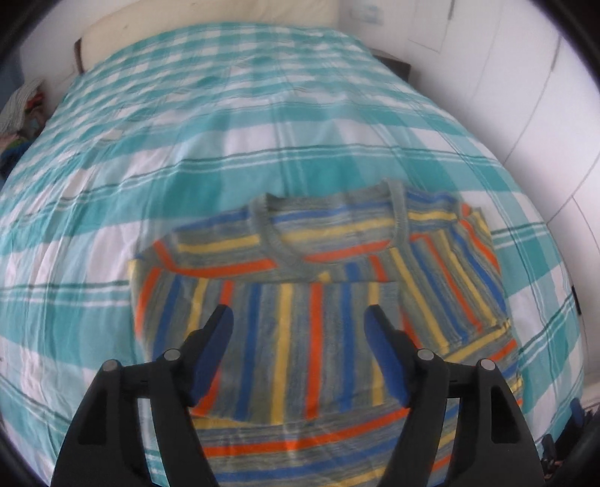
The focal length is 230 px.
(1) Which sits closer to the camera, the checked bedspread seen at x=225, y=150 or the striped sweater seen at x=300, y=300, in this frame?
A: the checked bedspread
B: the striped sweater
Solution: B
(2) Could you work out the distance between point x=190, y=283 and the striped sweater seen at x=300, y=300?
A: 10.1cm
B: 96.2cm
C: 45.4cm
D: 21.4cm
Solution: A
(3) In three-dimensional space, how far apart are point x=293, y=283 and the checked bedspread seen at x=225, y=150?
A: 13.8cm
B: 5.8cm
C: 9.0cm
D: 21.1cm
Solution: D
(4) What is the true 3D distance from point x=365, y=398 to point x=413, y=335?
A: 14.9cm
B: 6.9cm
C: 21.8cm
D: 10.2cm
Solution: B
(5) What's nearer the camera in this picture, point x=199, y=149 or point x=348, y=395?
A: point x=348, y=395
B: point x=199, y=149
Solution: A
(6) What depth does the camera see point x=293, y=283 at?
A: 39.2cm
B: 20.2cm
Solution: B
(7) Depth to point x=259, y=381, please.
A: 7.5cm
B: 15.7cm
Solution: B
